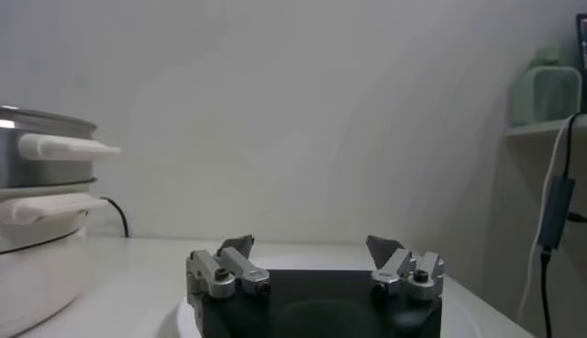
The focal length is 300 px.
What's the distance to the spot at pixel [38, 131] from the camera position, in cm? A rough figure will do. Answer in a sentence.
The spot at pixel [38, 131] lies at roughly 29 cm from the camera.

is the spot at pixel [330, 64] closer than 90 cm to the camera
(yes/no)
yes

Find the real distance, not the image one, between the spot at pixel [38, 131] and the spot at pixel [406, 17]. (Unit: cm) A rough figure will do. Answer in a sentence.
The distance separating the spot at pixel [38, 131] and the spot at pixel [406, 17] is roughly 69 cm.

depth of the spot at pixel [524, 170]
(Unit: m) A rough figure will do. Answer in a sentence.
From the viewpoint of this photo, the spot at pixel [524, 170] is 0.70 m away.

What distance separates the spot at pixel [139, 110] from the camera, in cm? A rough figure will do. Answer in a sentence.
Measured from the camera, the spot at pixel [139, 110] is 65 cm away.

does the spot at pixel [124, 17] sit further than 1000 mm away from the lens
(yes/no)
no

